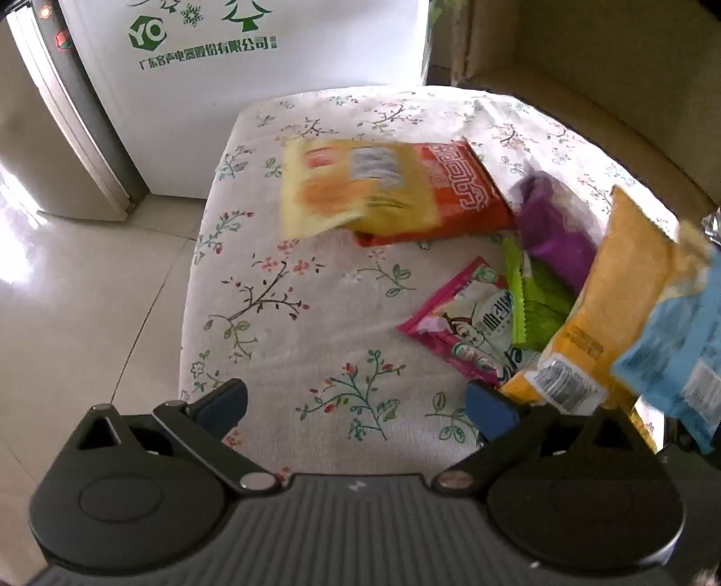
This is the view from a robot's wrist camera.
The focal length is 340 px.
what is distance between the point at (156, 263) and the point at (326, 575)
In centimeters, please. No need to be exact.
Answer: Straight line: 64cm.
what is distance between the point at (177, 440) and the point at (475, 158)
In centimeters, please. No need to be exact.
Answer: Straight line: 23cm.
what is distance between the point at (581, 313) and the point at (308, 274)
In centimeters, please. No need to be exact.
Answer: Straight line: 15cm.
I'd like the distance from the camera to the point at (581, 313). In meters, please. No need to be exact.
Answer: About 0.12m from the camera.
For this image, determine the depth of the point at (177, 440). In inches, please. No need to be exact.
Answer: I'd estimate 3in.
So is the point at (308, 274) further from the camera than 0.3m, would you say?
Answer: Nope
